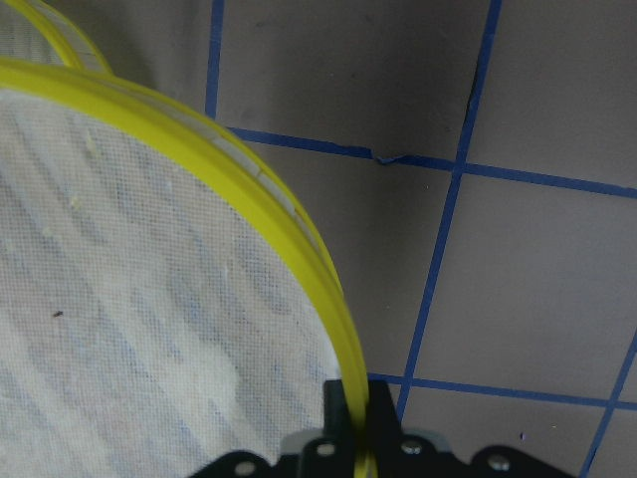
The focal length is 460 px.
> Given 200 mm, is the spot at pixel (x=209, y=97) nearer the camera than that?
Nope
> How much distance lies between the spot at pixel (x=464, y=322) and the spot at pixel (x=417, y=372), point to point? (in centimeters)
My estimate is 7.7 cm.
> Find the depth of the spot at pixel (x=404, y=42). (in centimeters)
40.6 cm.
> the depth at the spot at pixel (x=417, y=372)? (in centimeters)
I'd say 50.5 cm.
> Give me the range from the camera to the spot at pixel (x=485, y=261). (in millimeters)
468 mm from the camera.
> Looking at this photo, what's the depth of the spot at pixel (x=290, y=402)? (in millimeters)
Close to 181 mm.
